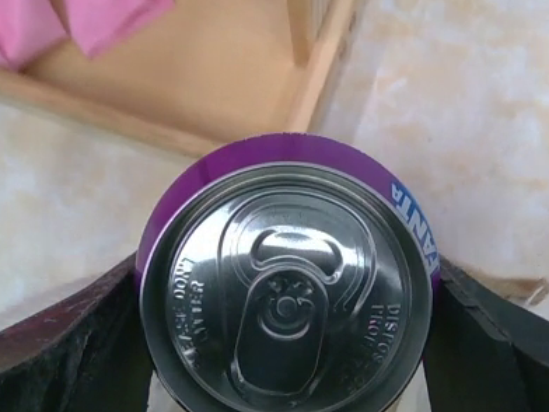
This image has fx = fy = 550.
[INFO] foreground pick, the point at (448, 390) vs the point at (144, 189): the point at (448, 390)
[INFO] Euclidean distance the point at (448, 390) to the point at (144, 189): 32 centimeters
[INFO] closer to camera (the point at (478, 373) vs the point at (123, 58)): the point at (478, 373)
[INFO] depth at the point at (11, 351): 8 centimeters
[INFO] Euclidean distance the point at (11, 351) to the point at (123, 58): 36 centimeters
[INFO] lens-to-point at (200, 373) distance: 11 centimeters
[INFO] estimated 3D distance, the point at (478, 373) to the point at (200, 373): 5 centimeters
